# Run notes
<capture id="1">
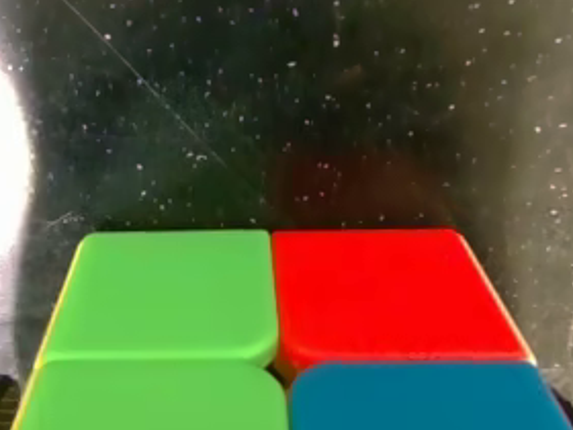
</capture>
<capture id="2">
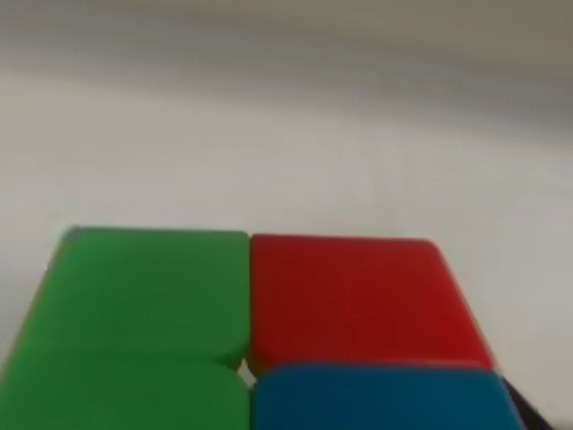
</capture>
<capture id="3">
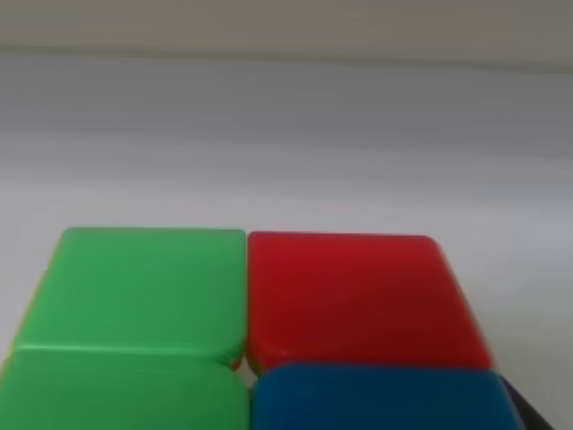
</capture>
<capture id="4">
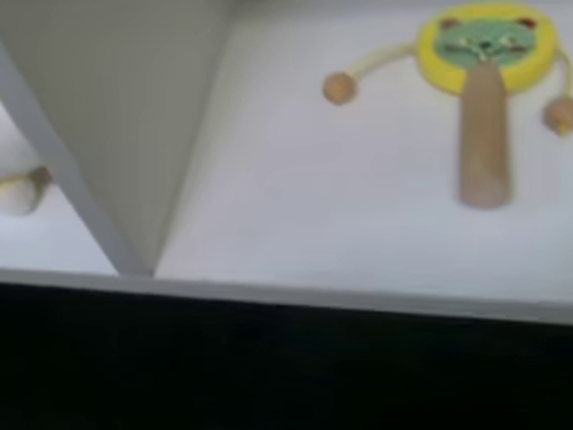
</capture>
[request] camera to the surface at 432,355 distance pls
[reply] Approx. 0.300 metres.
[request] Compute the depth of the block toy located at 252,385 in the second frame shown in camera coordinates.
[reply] Approx. 0.072 metres.
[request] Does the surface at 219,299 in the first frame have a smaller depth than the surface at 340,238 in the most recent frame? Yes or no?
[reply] Yes.
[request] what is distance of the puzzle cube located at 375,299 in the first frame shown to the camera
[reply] Approx. 0.077 metres.
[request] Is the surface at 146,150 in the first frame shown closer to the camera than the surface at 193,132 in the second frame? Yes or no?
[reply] Yes.
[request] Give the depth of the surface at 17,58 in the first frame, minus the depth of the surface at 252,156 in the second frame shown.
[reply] -0.216 metres.
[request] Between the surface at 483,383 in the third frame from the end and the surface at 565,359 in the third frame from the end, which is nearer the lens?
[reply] The surface at 483,383 in the third frame from the end.
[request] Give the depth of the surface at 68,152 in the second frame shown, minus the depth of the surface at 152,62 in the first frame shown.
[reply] 0.182 metres.
